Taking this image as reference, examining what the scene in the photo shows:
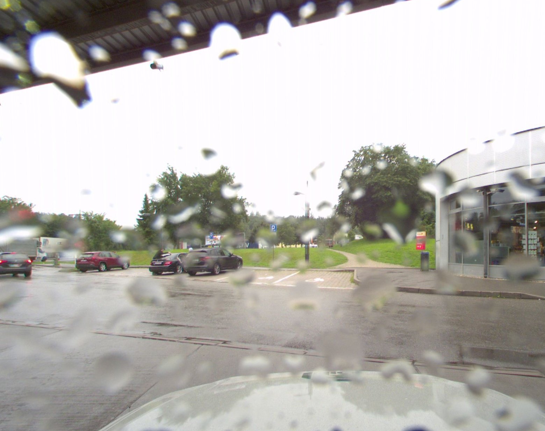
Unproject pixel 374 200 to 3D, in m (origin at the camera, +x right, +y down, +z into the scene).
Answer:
(13.57, -1.90, 43.32)

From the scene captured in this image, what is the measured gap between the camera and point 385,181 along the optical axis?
40.4 meters

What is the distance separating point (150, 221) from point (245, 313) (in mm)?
45982

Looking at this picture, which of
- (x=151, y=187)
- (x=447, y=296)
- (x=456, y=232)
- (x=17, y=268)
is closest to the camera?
(x=447, y=296)

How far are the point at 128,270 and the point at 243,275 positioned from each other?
596 inches

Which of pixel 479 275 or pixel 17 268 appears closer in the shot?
pixel 479 275

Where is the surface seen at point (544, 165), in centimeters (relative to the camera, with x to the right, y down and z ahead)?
(950, -177, 1071)

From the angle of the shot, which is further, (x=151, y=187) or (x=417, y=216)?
(x=151, y=187)

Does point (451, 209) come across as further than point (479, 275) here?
Yes

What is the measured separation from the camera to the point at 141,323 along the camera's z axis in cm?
738

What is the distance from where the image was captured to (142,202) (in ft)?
168

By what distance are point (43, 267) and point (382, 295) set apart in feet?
141

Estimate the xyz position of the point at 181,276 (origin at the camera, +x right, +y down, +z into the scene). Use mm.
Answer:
(-5318, 3659, 21343)

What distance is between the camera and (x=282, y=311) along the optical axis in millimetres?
7845

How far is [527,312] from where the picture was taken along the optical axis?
659cm

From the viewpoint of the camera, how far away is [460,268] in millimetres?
14219

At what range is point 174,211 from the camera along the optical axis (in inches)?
2176

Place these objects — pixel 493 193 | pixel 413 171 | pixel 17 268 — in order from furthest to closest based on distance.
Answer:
1. pixel 413 171
2. pixel 17 268
3. pixel 493 193

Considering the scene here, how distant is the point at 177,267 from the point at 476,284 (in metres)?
18.1

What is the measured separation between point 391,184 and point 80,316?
36458 millimetres

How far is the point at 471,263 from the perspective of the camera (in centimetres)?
1354

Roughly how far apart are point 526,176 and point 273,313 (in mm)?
10415

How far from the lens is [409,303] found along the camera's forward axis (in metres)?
8.11
